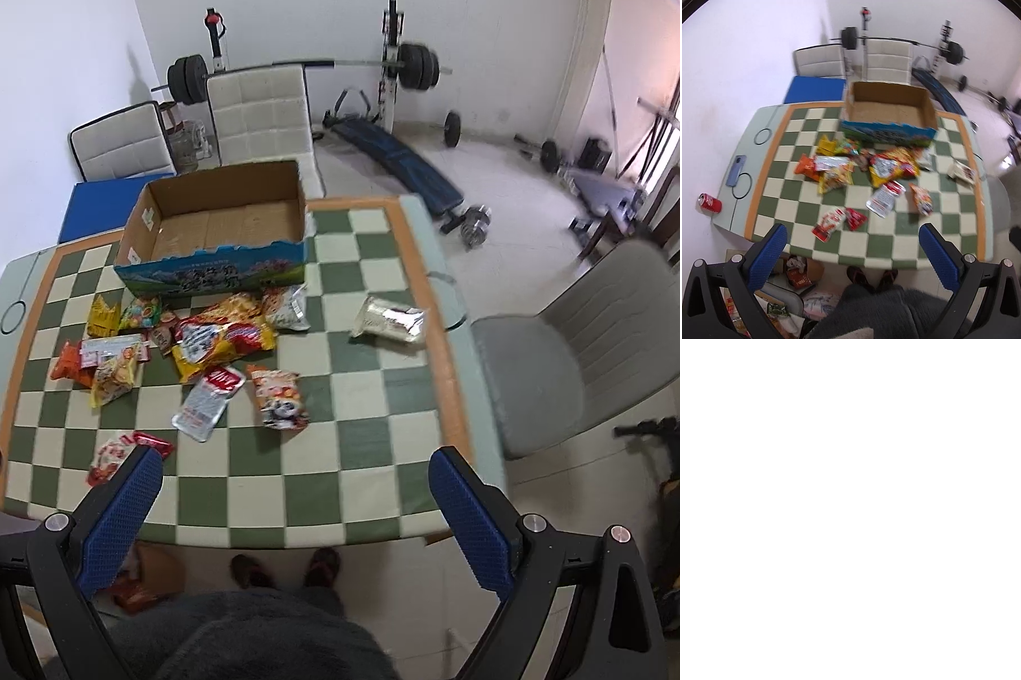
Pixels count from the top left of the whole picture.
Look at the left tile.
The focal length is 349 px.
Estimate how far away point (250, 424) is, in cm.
53.1
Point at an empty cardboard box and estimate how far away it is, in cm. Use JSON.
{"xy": [218, 235], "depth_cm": 67.8}
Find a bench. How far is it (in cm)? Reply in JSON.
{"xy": [396, 160], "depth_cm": 163.4}
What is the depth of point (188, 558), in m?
1.09
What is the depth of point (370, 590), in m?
0.98
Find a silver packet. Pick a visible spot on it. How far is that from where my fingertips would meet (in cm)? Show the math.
Where the fingertips would meet: at (304, 450), depth ≈ 12.9 cm
Silver packet: at (388, 321), depth ≈ 57.3 cm
Ahead = object depth - fingertip depth = 57.3 - 12.9 = 44.4 cm
Right of the fingertips ≈ 14.4 cm
Down from the fingertips ≈ -9.1 cm
Straight-line distance = √(ahead² + right² + down²) = √(44.4² + 14.4² + (-9.1)²) = 47.6 cm
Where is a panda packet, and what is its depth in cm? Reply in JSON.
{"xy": [280, 401], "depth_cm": 51.6}
